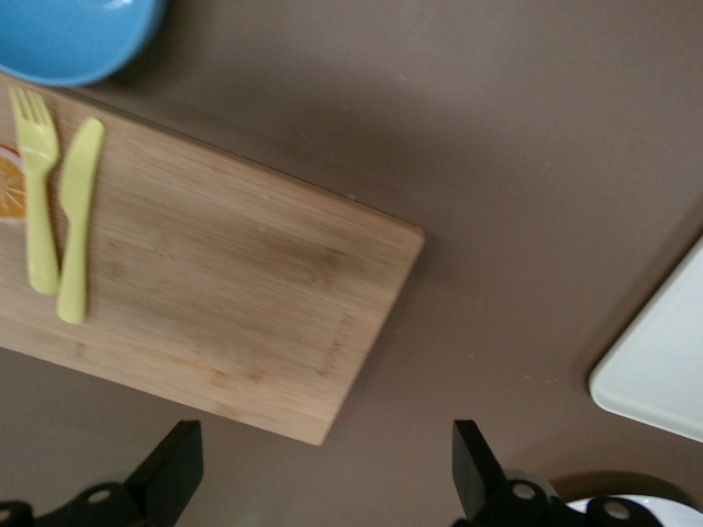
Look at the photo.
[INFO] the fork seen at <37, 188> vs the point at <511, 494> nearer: The point at <511, 494>.
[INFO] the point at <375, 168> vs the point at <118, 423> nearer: The point at <375, 168>.
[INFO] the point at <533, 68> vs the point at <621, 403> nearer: The point at <533, 68>.
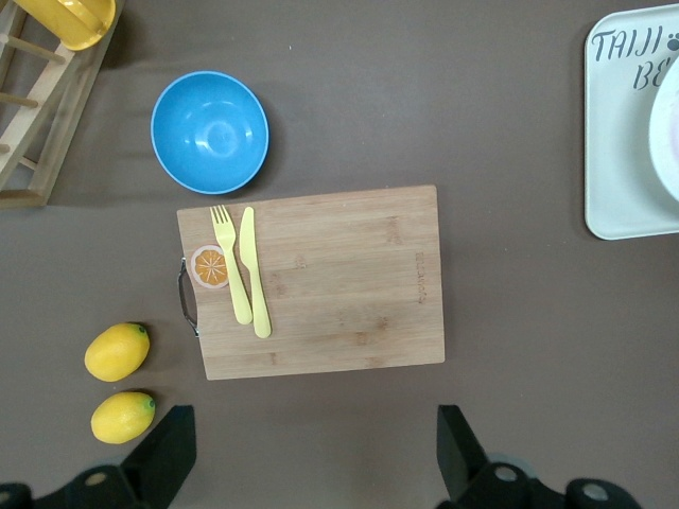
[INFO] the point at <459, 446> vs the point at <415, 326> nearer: The point at <459, 446>.
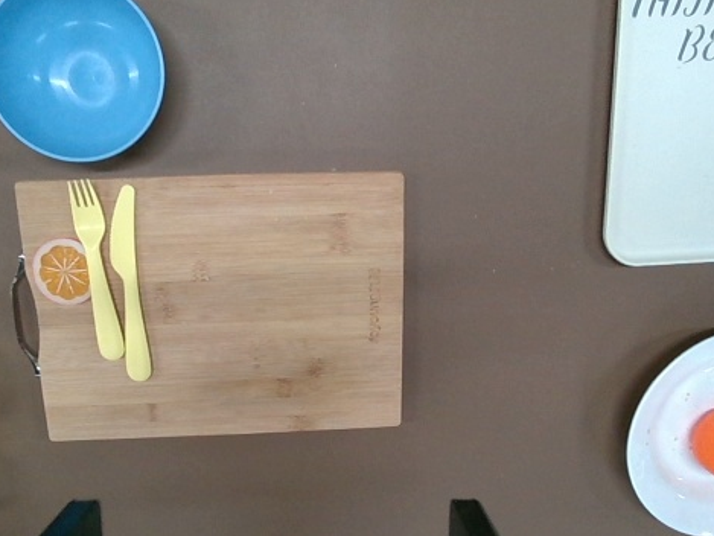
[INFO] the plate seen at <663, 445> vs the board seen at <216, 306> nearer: The board.
